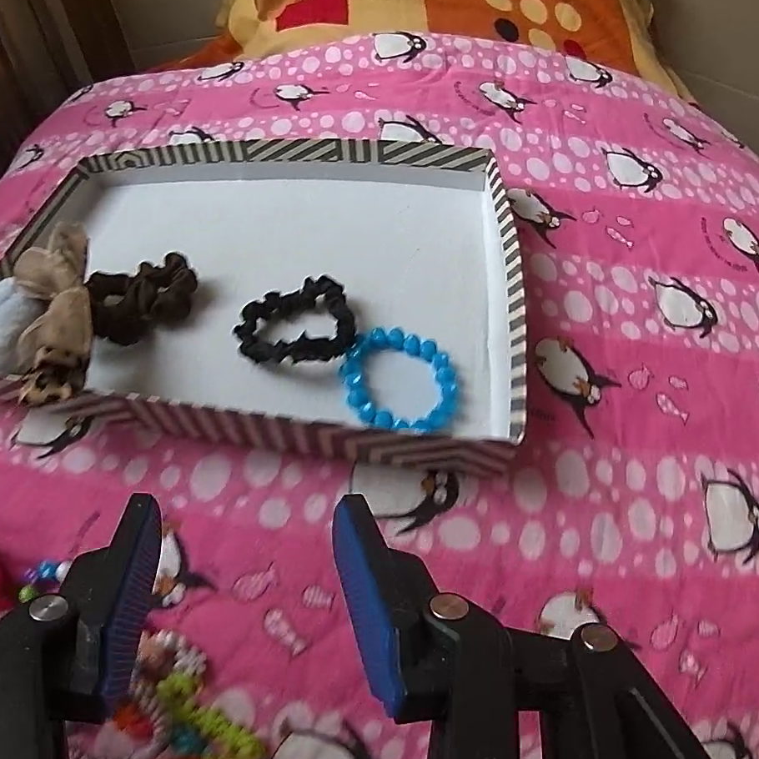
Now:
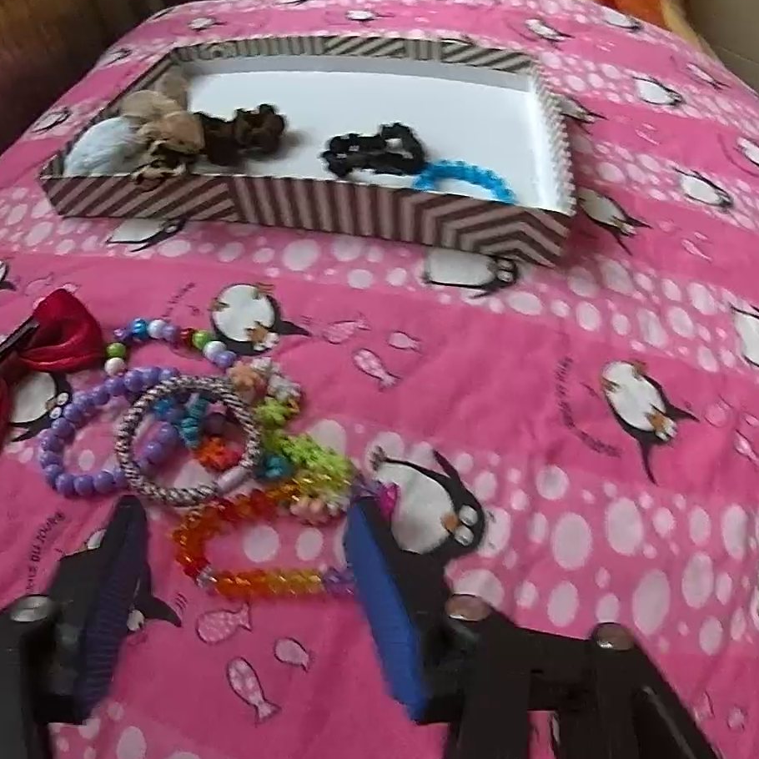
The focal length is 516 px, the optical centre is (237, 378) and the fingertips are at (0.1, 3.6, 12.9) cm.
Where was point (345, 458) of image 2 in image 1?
[253, 730]
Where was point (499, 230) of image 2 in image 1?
[433, 455]
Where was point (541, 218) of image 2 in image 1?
[482, 446]
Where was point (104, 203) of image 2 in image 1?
[5, 395]
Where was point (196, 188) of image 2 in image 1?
[91, 401]
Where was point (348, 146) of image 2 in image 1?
[267, 311]
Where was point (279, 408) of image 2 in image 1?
[187, 682]
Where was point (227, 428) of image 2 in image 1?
[139, 698]
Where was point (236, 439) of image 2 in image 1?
[148, 707]
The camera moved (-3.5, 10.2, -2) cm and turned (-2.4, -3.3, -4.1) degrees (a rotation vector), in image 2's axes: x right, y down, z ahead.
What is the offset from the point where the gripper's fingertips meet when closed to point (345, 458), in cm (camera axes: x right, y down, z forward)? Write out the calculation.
In image 1: (253, 730)
Lens distortion: too large to triangulate
Depth ≈ 18.9 cm
Right of the camera = (x - centre x) × depth / focal length = (345 - 237) × 18.9 / 516 = 4.0 cm
Down from the camera = (y - centre y) × depth / focal length = (458 - 378) × 18.9 / 516 = 2.9 cm
Offset = (right, down, depth) - fingertips = (4.0, 2.9, 18.9) - (0.1, 3.6, 12.9) = (3.9, -0.7, 6.0) cm
Between the fingers? no
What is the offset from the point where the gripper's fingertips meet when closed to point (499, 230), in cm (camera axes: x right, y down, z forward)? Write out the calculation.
In image 1: (433, 455)
Lens distortion: too large to triangulate
Depth ≈ 22.0 cm
Right of the camera ≈ 12.7 cm
Down from the camera ≈ -7.2 cm
Offset = (right, down, depth) - fingertips = (12.7, -7.2, 22.0) - (0.1, 3.6, 12.9) = (12.6, -10.8, 9.1) cm
Between the fingers? no
